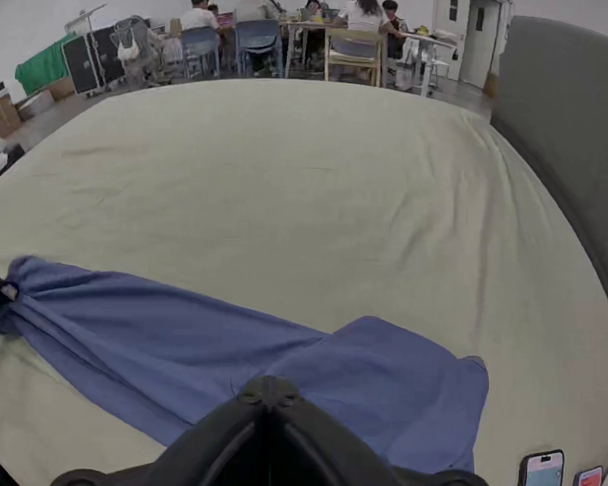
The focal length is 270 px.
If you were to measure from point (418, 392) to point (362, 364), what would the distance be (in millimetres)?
65

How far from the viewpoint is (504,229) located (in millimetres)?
439

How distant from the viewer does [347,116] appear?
0.761 m

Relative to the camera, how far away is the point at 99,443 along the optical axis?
17.3cm

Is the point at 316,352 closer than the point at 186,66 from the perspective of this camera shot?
Yes

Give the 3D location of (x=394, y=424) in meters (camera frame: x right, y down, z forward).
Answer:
(0.080, 0.147, 0.188)

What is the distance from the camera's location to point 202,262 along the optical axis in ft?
1.154

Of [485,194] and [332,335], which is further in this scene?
[485,194]

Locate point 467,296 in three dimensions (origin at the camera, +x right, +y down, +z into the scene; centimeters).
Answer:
(22.6, 6.8, 33.4)

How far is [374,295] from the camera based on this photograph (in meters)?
0.330

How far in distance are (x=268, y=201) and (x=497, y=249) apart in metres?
0.401

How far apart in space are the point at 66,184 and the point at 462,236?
34.43 inches

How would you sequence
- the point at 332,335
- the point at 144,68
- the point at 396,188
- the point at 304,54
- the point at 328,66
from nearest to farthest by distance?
the point at 332,335 → the point at 396,188 → the point at 328,66 → the point at 144,68 → the point at 304,54

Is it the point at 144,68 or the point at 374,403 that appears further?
the point at 144,68

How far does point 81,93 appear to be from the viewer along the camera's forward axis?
138.47 inches

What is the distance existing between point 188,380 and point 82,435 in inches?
6.28

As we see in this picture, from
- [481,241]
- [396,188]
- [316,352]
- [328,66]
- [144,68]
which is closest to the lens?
[316,352]

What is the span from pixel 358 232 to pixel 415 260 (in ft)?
0.306

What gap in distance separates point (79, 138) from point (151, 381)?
3.318 feet

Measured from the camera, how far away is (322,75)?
3.280m

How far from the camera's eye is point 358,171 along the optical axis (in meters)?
0.528

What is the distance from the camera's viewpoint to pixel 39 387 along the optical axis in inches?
7.66

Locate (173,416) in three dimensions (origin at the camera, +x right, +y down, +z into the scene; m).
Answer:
(-0.109, 0.149, 0.185)
